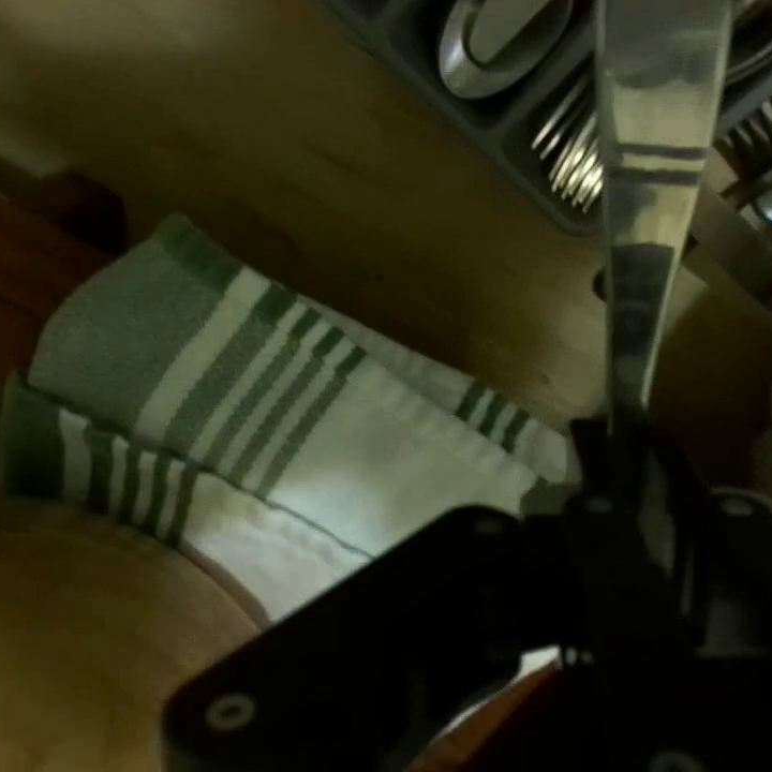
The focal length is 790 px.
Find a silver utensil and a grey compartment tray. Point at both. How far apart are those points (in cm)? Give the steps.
Silver utensil: pixel (500, 33), depth: about 30.8 cm
Grey compartment tray: pixel (505, 130), depth: about 32.0 cm
Gap across the image: about 3.4 cm
Depth gap = 32.0 - 30.8 = 1.2 cm
Distance = sqrt(gap across the image^2 + depth gap^2) = sqrt(3.4^2 + 1.2^2) = 3.6 cm
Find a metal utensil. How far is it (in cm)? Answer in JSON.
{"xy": [663, 35], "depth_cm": 14.3}
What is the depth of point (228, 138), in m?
0.407
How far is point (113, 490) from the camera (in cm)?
32.5
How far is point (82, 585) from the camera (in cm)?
26.2
